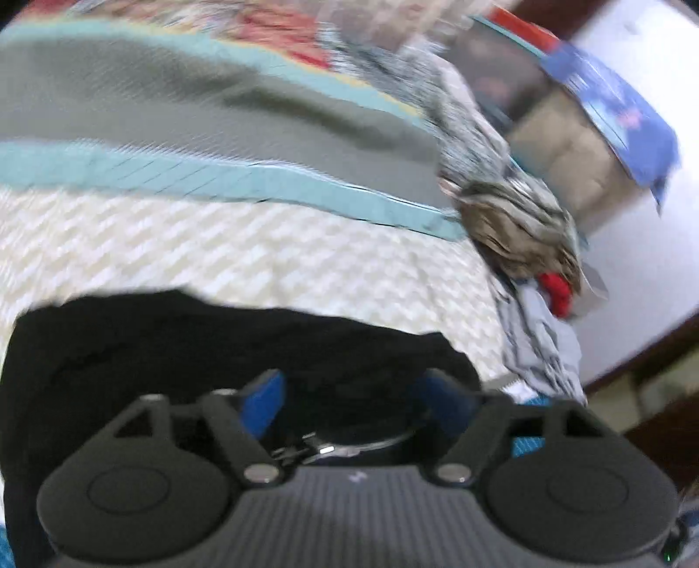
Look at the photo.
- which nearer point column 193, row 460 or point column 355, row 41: point column 193, row 460
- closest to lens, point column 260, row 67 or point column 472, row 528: point column 472, row 528
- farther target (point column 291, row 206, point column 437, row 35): point column 437, row 35
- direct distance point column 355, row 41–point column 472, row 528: 1.220 metres
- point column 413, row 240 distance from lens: 0.506 metres
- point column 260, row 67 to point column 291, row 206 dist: 0.295 metres
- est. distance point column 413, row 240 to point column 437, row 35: 1.145 metres
